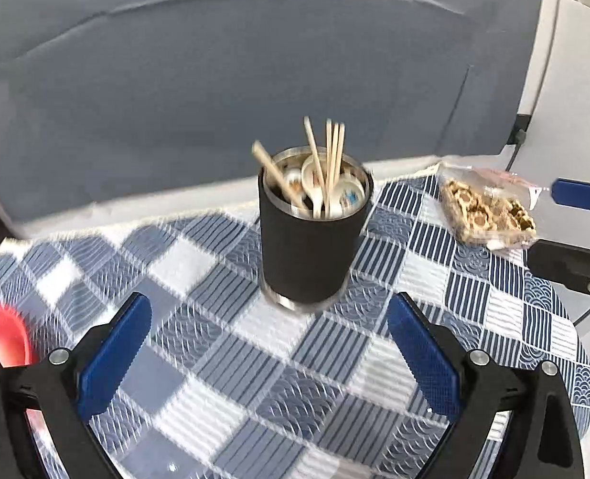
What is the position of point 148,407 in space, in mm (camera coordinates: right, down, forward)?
(-153, 189, 255)

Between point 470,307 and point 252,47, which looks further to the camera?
point 470,307

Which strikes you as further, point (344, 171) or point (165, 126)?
point (165, 126)

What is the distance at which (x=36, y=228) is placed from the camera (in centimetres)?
42.4

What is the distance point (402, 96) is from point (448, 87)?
4.16 inches

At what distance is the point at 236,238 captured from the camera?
416 millimetres

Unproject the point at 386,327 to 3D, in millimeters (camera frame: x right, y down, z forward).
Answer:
(112, 108, 336)

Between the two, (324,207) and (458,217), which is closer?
(324,207)

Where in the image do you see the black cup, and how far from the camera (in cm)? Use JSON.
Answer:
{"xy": [309, 246], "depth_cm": 25.8}

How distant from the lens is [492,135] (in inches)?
21.43

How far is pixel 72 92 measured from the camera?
0.280m

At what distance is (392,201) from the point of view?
0.476 m

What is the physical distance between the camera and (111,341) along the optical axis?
0.248 ft

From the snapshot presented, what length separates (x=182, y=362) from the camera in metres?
0.295

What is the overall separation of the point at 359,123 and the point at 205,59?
26.3cm

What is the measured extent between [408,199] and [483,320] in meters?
0.240

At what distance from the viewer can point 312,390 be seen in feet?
0.942

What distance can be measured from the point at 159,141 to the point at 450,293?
1.555 ft
